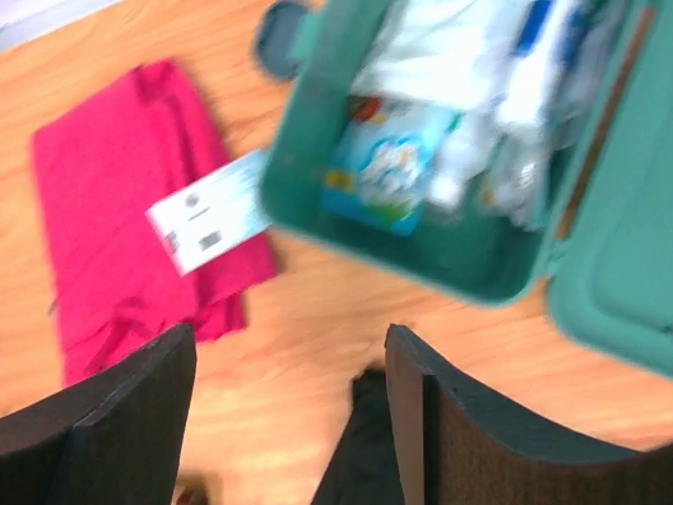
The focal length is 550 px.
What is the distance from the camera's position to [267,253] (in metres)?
0.423

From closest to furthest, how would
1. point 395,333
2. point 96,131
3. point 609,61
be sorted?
1. point 395,333
2. point 609,61
3. point 96,131

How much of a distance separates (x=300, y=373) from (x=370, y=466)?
8.8 cm

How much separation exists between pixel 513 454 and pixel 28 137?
0.537m

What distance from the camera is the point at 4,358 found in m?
0.476

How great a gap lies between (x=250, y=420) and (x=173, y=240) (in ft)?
0.502

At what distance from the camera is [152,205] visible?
0.428 metres

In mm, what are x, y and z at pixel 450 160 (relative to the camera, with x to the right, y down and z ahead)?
(74, -60, 362)

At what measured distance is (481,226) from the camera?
0.400 m

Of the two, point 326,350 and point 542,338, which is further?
point 326,350

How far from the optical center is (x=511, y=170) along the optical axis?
1.145 feet

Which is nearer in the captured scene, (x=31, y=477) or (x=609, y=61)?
(x=31, y=477)

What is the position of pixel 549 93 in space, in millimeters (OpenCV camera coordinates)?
(120, -89, 316)

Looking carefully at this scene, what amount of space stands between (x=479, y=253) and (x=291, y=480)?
22.3cm

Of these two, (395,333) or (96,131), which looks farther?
(96,131)

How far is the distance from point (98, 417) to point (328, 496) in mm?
349

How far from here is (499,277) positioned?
36.6cm

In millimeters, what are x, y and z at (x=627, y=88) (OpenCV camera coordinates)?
(148, -84, 287)

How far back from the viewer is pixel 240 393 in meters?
0.430

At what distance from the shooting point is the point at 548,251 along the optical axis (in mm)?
274

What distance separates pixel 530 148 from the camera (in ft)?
1.097

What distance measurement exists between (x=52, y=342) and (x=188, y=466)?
163mm

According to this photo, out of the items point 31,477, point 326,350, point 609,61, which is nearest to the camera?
point 31,477
